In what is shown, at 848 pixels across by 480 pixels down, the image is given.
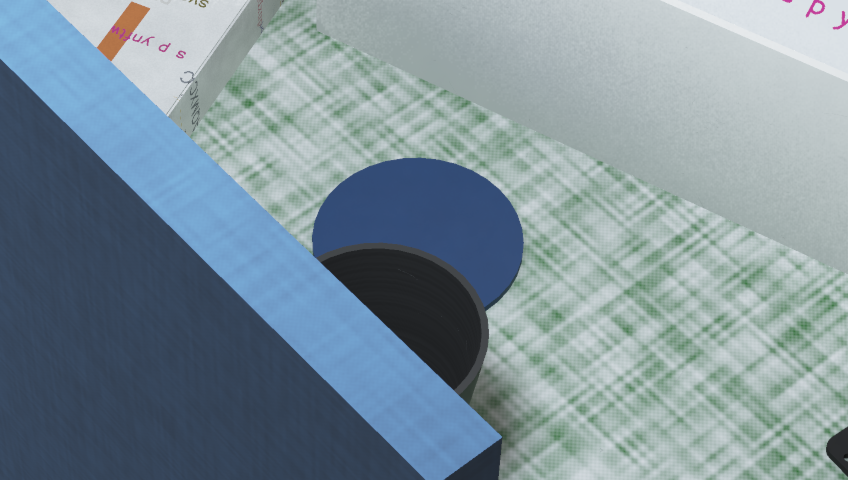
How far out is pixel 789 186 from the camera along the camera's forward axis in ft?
3.72

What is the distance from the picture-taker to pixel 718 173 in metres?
1.15

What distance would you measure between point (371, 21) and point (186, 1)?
0.09m

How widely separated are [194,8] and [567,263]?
21.7cm

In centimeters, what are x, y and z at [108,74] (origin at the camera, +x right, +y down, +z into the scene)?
(-7.6, -4.0, 61.2)

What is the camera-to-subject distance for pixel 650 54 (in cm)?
112.1

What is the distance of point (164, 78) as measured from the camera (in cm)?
117.1

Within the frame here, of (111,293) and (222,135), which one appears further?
(222,135)

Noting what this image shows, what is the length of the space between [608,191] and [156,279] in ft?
1.94

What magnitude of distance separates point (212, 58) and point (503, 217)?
0.16 metres

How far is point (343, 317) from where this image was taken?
22.41 inches

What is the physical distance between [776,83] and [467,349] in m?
0.18

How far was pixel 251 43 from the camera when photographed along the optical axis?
1228 mm

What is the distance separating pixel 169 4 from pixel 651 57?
0.778 ft

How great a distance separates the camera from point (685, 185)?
3.846ft

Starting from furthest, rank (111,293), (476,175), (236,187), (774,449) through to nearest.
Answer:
(476,175)
(774,449)
(111,293)
(236,187)

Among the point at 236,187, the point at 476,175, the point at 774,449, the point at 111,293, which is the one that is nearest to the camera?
the point at 236,187

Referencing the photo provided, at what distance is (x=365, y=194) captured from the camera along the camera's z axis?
117.1cm

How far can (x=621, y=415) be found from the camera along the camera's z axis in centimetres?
110.4

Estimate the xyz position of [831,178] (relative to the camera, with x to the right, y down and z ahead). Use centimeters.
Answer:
(18.0, -2.7, 111.5)

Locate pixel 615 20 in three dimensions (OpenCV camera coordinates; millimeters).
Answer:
(85, -97, 1117)

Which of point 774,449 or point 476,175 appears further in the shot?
point 476,175

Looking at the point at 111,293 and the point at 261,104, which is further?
the point at 261,104
